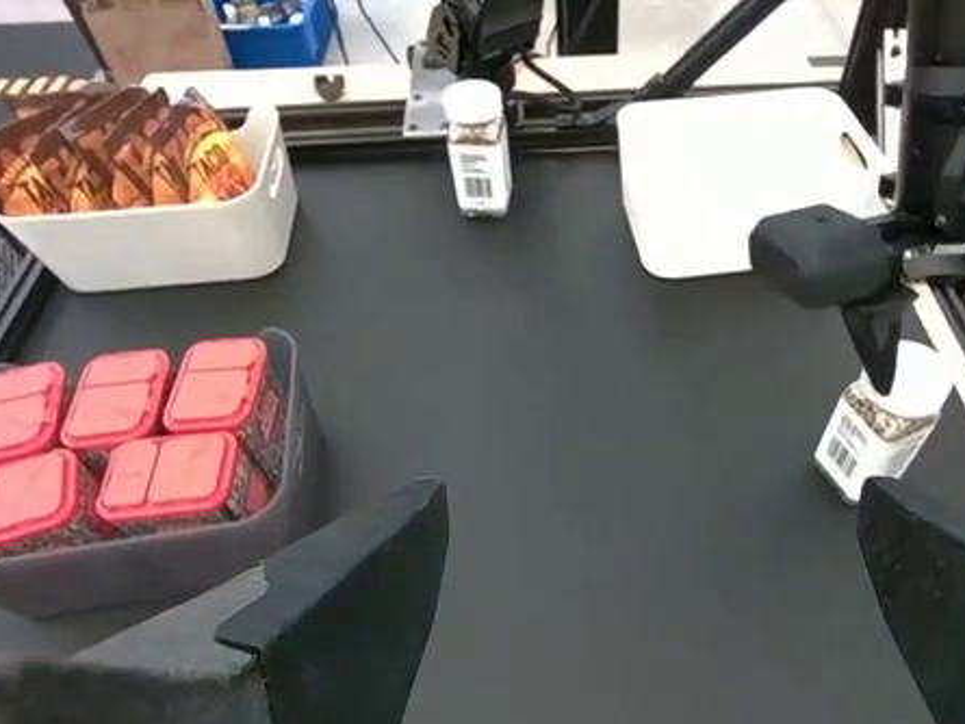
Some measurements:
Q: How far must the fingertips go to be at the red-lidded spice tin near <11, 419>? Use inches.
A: Looks like 17.0 inches.
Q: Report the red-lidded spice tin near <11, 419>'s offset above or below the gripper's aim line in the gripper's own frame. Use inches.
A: You'd move 3.5 inches down.
